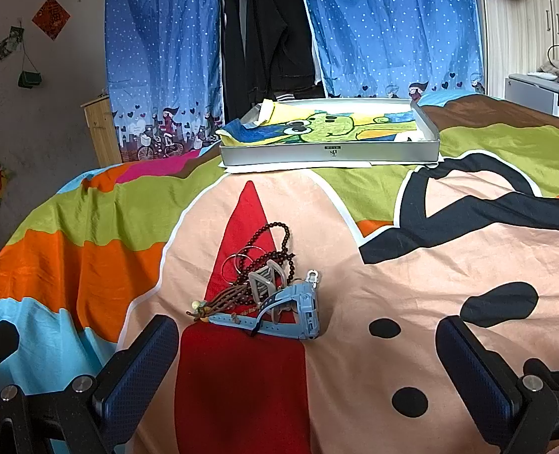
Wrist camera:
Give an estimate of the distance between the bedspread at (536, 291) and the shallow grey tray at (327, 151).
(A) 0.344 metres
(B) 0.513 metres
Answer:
A
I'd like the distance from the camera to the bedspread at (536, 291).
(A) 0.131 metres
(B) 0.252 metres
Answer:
B
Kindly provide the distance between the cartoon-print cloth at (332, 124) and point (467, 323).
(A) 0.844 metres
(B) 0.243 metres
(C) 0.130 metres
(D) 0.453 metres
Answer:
D
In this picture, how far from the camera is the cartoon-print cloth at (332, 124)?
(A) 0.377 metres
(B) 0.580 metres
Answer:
B
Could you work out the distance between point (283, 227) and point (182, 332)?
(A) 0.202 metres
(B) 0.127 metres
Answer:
A
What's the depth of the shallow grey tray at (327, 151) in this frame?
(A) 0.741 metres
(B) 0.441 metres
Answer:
B
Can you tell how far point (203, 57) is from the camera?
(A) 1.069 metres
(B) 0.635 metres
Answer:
A
